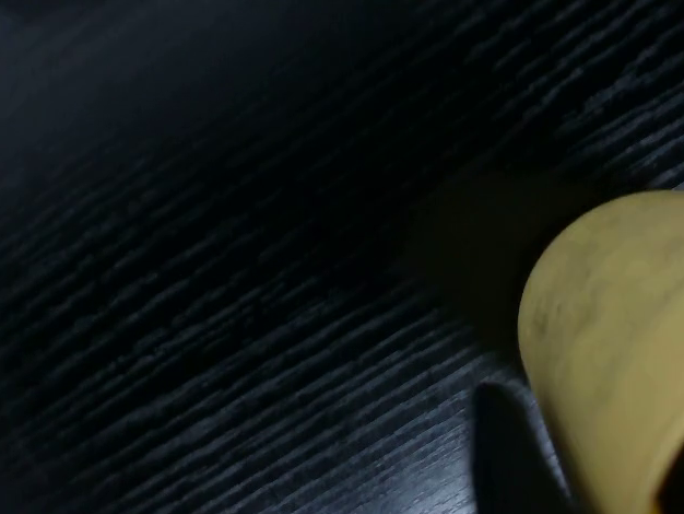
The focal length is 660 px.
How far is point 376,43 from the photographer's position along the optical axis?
0.17 meters

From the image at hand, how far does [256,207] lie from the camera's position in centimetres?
17.3

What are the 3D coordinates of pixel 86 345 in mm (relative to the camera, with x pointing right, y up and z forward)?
(-67, -23, 175)

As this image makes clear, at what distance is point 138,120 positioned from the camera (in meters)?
0.17

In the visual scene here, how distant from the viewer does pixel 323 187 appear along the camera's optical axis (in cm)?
17.3

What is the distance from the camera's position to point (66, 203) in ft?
0.56

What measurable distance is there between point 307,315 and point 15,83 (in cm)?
9.4

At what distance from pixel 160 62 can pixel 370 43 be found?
54 mm

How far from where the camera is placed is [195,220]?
0.567ft

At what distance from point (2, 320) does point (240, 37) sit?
0.314 feet

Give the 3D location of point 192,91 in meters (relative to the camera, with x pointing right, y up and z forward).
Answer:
(-0.038, 0.043, 0.173)

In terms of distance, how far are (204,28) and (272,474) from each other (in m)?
0.12

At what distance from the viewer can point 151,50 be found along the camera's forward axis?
172mm

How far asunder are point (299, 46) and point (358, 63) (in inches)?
0.62

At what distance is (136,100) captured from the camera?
0.17 metres

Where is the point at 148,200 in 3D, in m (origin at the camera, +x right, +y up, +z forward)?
(-0.050, 0.015, 0.172)

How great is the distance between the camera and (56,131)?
0.17 meters

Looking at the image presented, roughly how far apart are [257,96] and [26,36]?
0.06 metres
